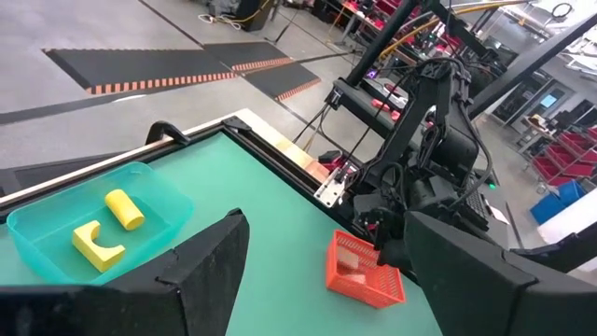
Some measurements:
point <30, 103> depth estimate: 161 centimeters
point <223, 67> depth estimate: 303 centimeters
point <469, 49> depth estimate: 106 centimeters
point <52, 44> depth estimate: 204 centimeters
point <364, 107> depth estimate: 104 centimeters
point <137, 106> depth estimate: 200 centimeters
